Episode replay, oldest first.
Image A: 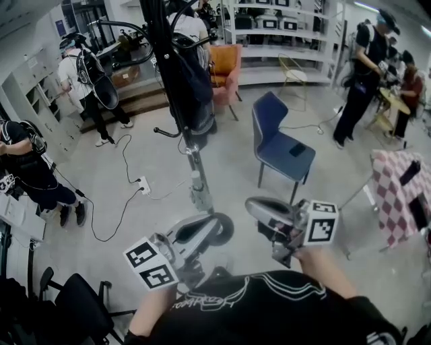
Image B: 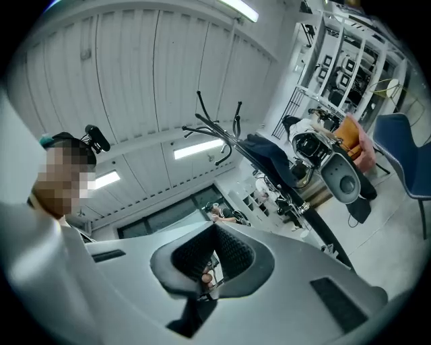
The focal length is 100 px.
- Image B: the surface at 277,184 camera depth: 33.3 cm.
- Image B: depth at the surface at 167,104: 132.8 cm.
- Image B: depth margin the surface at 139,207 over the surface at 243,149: 196.5 cm.
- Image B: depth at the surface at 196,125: 195.9 cm.
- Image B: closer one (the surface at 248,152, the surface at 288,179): The surface at 288,179.
